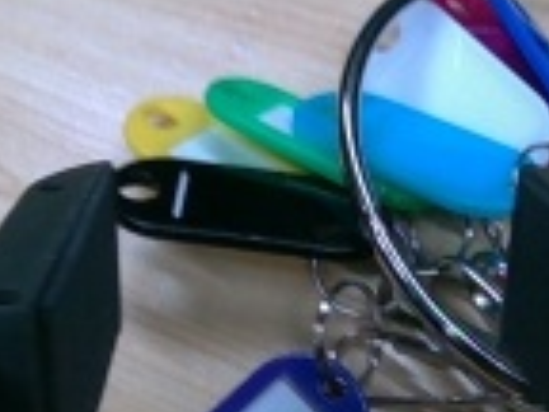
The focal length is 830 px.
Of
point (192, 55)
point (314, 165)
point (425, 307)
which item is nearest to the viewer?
point (425, 307)

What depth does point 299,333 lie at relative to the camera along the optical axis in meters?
0.143

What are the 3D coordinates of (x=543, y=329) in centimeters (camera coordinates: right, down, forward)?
(3.0, 1.4, 9.3)

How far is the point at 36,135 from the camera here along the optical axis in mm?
163

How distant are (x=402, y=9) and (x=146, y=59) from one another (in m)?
0.055

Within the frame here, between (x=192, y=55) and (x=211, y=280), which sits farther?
(x=192, y=55)

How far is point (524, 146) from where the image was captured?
5.67 inches

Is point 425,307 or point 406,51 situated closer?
point 425,307

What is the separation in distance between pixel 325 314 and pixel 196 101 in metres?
0.049

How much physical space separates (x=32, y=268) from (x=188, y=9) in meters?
0.112

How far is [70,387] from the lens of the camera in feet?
0.257

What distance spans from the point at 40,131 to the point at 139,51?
2.7cm

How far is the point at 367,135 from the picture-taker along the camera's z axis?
144mm

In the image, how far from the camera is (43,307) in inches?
2.83

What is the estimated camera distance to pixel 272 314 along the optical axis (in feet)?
0.476

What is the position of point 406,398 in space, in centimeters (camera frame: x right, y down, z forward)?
(2.0, 3.0, 12.9)

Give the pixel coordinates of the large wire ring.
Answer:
(432, 104)

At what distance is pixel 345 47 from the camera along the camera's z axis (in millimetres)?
172
